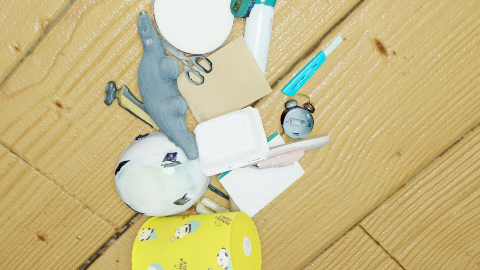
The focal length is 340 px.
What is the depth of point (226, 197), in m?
0.979
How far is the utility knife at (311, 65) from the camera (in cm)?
88.2
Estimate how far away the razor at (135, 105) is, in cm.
86.7
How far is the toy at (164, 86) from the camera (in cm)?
81.8
